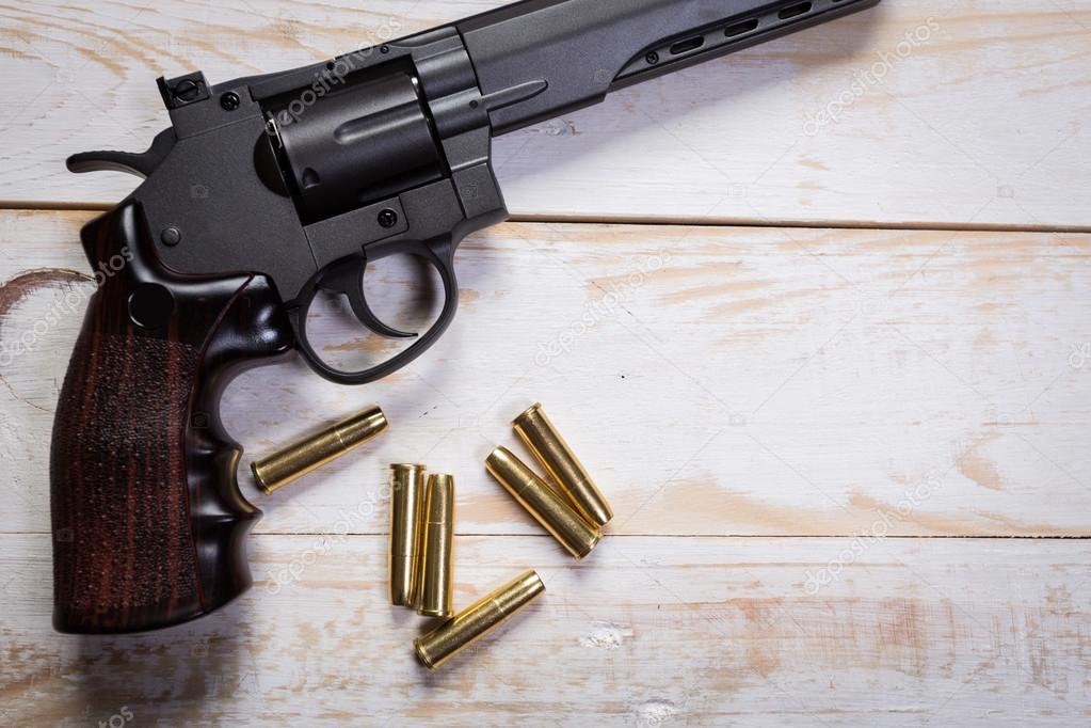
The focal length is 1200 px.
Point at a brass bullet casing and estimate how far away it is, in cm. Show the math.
Location: (437, 548)
Opposite edges: (434, 616), (440, 475)
Apparent size = √((440 - 434)² + (616 - 475)²) = 141 px
True size ≈ 3.8 cm
Distance = focal length × true size / apparent size = 1200 × 3.8 / 141 = 32.3 cm
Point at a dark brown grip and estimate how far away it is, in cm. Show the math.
Location: (151, 438)
Opposite edges: (132, 631), (139, 205)
Apparent size = √((139 - 132)² + (631 - 205)²) = 426 px
True size ≈ 9.9 cm
Distance = focal length × true size / apparent size = 1200 × 9.9 / 426 = 27.9 cm
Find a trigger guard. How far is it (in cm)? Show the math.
Location: (402, 358)
Opposite edges: (311, 367), (458, 280)
Apparent size = √((458 - 311)² + (367 - 280)²) = 171 px
True size ≈ 4.3 cm
Distance = focal length × true size / apparent size = 1200 × 4.3 / 171 = 30.2 cm
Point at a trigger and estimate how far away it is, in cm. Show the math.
Location: (358, 298)
Opposite edges: (334, 270), (392, 337)
Apparent size = √((392 - 334)² + (337 - 270)²) = 89 px
True size ≈ 2.2 cm
Distance = focal length × true size / apparent size = 1200 × 2.2 / 89 = 29.7 cm
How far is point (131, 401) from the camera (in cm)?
27.8
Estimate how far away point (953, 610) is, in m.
0.335
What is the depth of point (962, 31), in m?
0.344
